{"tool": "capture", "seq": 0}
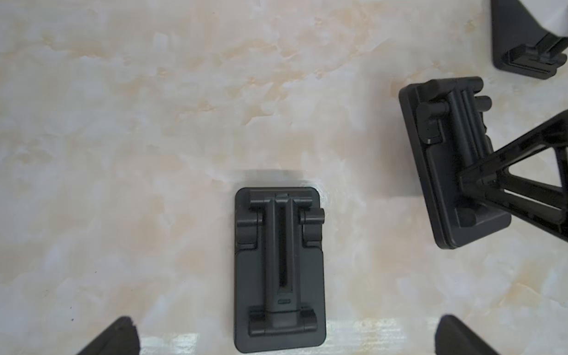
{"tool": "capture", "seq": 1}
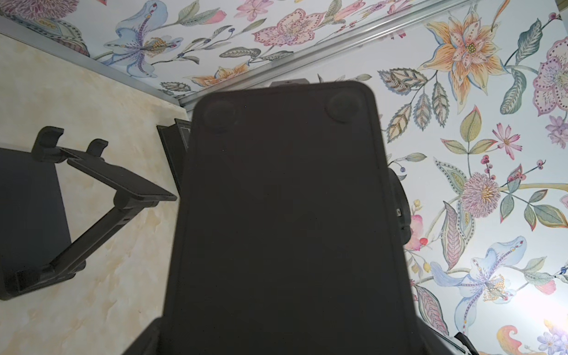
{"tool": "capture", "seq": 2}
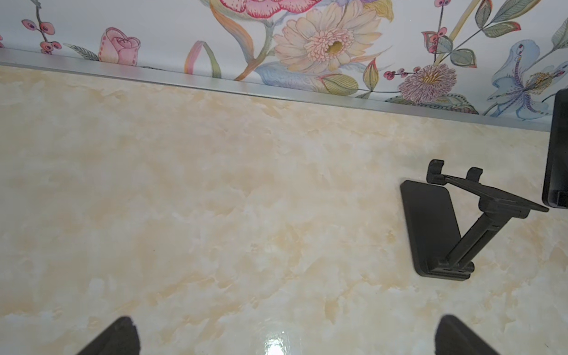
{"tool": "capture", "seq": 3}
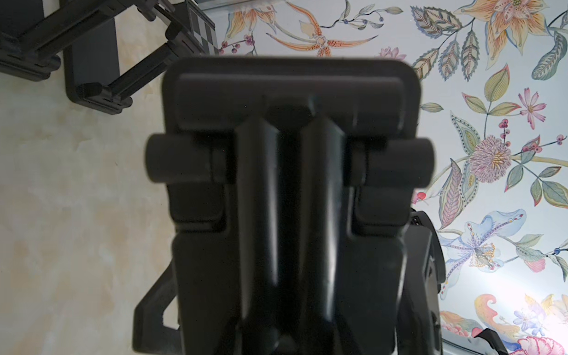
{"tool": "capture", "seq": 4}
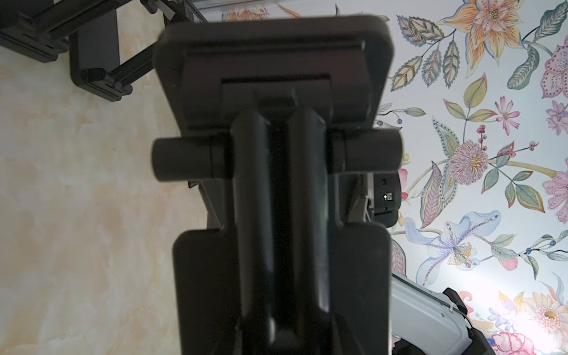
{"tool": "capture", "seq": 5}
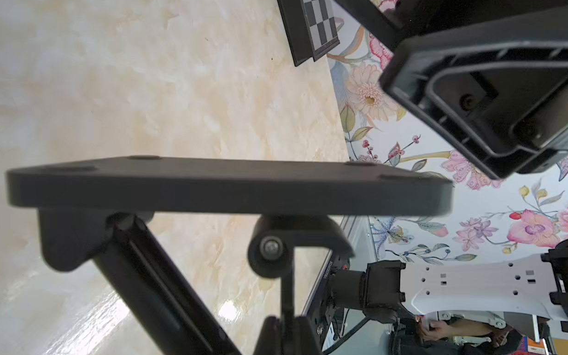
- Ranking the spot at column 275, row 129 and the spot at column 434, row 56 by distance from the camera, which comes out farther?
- the spot at column 275, row 129
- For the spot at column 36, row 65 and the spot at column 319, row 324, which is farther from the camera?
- the spot at column 319, row 324
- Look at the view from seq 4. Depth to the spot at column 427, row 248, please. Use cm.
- ~78.8 cm
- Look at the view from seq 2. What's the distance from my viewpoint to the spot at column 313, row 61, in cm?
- ~43.1 cm
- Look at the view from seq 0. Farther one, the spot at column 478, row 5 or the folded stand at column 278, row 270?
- the spot at column 478, row 5
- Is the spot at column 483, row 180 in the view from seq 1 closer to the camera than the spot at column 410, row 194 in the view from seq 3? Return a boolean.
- false
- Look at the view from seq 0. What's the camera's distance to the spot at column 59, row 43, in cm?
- ~24.8 cm
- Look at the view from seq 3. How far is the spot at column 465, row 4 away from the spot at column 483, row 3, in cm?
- ~3.9 cm
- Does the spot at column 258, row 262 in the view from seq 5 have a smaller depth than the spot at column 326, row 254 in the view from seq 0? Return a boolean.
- true
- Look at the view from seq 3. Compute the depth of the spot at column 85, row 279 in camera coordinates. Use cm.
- ~28.2 cm
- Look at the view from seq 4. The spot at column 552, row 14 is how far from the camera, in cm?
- ~71.6 cm
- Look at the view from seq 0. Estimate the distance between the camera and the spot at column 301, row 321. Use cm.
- ~22.9 cm
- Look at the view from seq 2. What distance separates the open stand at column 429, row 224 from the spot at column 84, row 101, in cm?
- ~43.5 cm
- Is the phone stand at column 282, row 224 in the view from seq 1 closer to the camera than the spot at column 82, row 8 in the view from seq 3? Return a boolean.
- true
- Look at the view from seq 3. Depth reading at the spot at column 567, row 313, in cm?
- ~74.4 cm
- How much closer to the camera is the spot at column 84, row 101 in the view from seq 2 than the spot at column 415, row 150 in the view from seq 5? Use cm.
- 38.2 cm
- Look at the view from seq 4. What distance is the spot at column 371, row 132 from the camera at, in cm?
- ~7.6 cm
